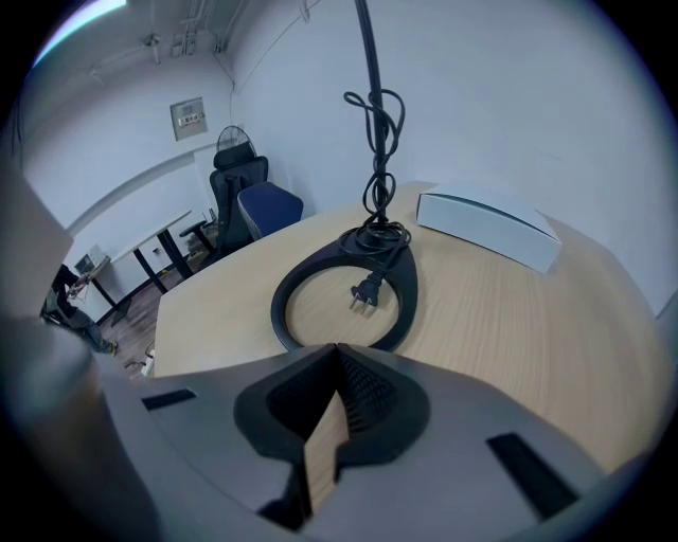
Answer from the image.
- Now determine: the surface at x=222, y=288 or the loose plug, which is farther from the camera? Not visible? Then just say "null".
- the surface at x=222, y=288
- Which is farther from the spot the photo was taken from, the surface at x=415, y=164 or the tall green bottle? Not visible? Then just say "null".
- null
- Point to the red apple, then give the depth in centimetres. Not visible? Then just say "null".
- null
